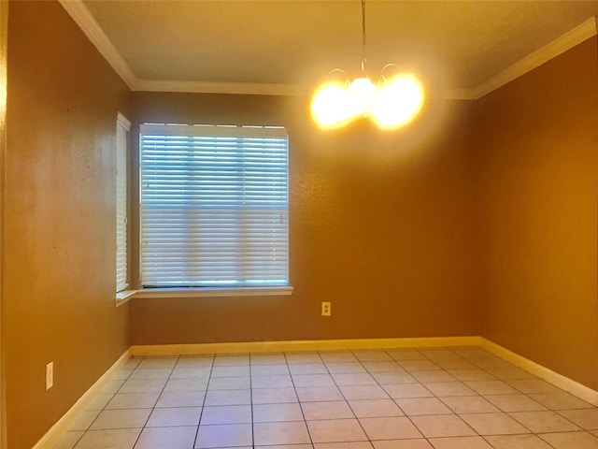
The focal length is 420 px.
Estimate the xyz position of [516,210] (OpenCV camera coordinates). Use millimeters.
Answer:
(1696, -113, 3250)

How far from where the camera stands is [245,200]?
11.8 feet

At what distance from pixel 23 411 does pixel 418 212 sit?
3.11 metres

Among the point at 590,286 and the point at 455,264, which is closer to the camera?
the point at 590,286

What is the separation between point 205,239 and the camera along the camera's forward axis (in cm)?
355

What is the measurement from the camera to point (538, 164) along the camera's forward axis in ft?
9.83

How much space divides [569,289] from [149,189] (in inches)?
126

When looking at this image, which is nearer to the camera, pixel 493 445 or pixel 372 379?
pixel 493 445

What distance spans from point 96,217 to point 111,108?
2.77 ft

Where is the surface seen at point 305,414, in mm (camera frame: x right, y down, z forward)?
(35, 1099, 2406)

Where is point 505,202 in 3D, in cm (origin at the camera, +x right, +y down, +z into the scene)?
(168, -18, 338)

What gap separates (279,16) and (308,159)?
1.38m

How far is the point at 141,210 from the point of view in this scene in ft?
11.5

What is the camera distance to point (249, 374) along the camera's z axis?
9.96ft

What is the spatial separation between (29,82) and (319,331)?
109 inches

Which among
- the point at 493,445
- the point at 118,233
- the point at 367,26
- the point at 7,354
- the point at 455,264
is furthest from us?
the point at 455,264

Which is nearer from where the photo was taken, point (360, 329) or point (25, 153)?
point (25, 153)

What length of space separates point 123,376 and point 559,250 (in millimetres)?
3163

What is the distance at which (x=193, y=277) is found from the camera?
3551 millimetres

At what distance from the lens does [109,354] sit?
2.92 m

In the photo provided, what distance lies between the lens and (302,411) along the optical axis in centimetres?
245

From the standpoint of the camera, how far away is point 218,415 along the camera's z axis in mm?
2387

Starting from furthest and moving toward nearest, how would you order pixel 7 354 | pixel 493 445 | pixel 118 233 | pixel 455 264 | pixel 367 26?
pixel 455 264, pixel 118 233, pixel 367 26, pixel 493 445, pixel 7 354
